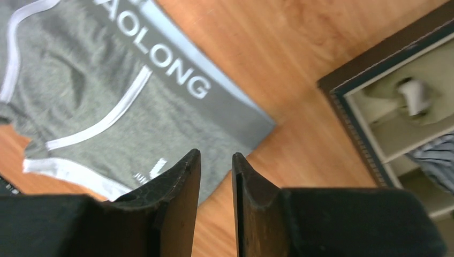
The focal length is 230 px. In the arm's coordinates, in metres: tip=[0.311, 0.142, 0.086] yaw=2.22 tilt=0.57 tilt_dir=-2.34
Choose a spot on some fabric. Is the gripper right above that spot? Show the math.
Fabric: at (429, 69)
Spot straight below the gripper: (226, 123)
Error right in the picture ≈ 0.125 m
Error up in the picture ≈ 0.052 m
Picture right, in the arm's axes = (cos(yaw), sin(yaw)) = (cos(2.22), sin(2.22)) = (-0.605, 0.797)
Picture up, in the arm's axes = (-sin(yaw), cos(yaw)) = (-0.797, -0.605)
Move = error right × picture right + error up × picture up = 0.125 × (-0.605, 0.797) + 0.052 × (-0.797, -0.605) = (-0.117, 0.068) m
Target = tip + move = (0.311, 0.142) + (-0.117, 0.068) = (0.194, 0.210) m
Length of the move = √((-0.117)² + 0.068²) = 0.135 m
Lined up (within 0.02 m)? 0.135 ≥ 0.02, so no
